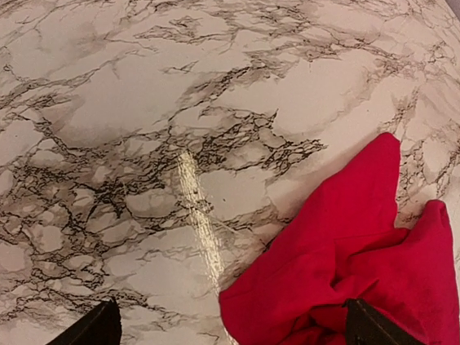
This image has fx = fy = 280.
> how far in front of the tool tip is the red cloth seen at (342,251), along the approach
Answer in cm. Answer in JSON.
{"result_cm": 10.8}
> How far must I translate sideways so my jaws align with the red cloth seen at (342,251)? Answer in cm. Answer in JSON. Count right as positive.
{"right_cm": 9.6}
